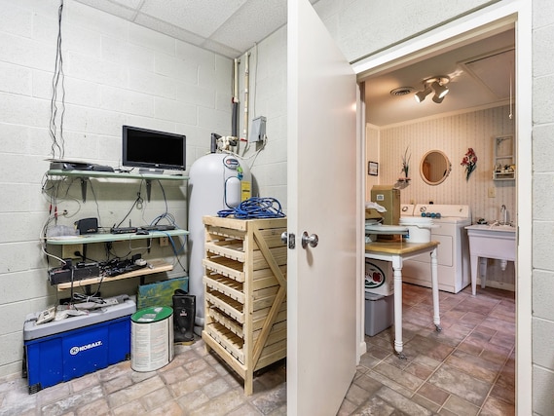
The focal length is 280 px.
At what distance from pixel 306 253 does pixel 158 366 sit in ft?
4.85

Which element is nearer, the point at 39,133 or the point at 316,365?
the point at 316,365

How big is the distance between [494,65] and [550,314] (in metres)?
2.49

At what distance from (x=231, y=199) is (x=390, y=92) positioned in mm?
2414

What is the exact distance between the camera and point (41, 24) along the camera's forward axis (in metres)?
2.04

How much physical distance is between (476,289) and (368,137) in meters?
2.79

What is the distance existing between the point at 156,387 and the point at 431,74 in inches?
141

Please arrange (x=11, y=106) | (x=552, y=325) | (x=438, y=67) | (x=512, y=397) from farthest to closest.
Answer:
(x=438, y=67) → (x=11, y=106) → (x=512, y=397) → (x=552, y=325)

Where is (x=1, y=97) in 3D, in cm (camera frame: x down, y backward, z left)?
(-72, -193, 181)

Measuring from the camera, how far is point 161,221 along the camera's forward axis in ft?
8.52

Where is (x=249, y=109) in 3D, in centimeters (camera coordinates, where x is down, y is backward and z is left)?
(-97, -280, 26)

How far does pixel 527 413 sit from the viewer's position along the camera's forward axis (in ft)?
4.00

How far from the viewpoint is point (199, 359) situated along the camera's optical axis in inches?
81.2

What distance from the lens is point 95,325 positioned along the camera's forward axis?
1.95m

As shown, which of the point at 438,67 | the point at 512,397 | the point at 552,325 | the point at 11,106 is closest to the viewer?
the point at 552,325

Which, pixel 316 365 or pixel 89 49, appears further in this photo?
pixel 89 49

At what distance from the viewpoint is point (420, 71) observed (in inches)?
109

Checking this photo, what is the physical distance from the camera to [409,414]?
4.92 ft

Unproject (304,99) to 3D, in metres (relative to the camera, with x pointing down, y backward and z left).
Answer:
(-0.46, -1.20, -0.12)

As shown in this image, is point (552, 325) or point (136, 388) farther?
point (136, 388)

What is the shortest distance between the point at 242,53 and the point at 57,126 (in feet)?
5.68

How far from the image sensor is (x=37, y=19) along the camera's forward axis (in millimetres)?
2025

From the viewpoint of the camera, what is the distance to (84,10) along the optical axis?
220 cm
